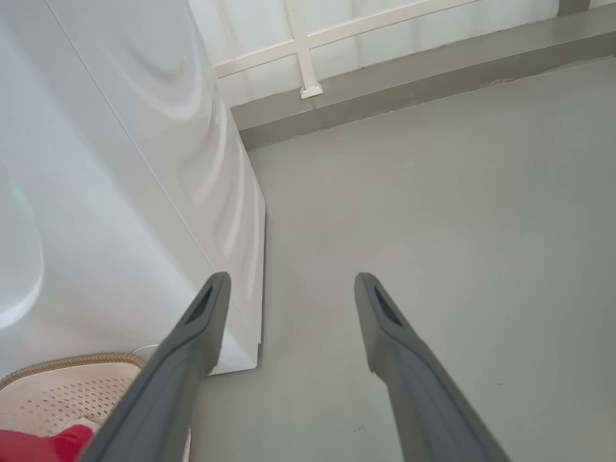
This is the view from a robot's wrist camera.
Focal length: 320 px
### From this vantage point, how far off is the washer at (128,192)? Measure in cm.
Maybe 24.0 cm.

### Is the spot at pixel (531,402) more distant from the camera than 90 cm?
nope

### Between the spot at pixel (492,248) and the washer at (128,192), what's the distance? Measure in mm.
Roughly 530 mm in a straight line.

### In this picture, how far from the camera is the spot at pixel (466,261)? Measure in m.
Estimated at 0.524 m.

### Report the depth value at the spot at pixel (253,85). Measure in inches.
Depth: 40.3 in.

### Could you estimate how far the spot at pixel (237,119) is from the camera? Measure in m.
1.007 m or so.

